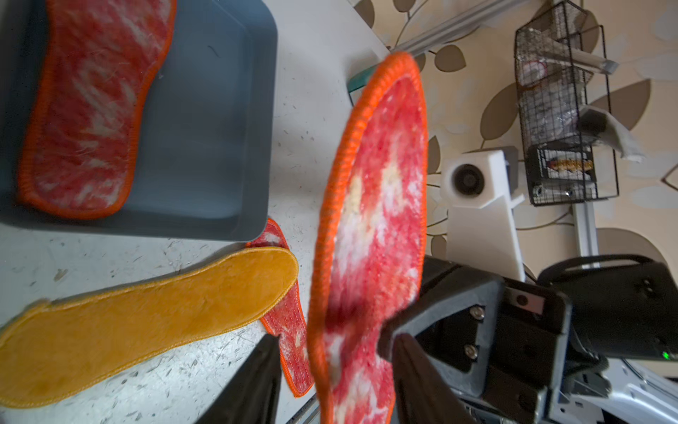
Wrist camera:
- point [513, 390] depth from viewpoint (cm): 13.0
- camera range to point [105, 273] (cm): 18.6
- viewer distance to point [249, 388] (cm): 6.8
